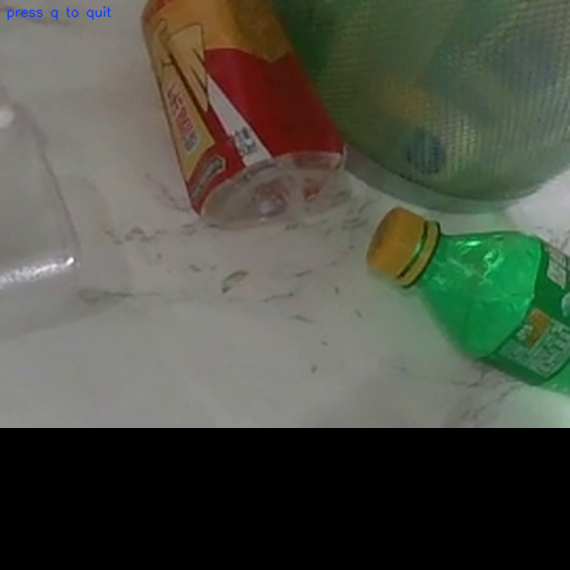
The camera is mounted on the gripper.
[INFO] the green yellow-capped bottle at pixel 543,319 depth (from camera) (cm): 33.6
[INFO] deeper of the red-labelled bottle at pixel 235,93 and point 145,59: point 145,59
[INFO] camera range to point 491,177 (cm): 38.3
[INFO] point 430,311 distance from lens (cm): 37.9
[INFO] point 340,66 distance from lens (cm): 35.2
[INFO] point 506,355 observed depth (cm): 34.6
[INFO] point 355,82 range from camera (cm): 34.9
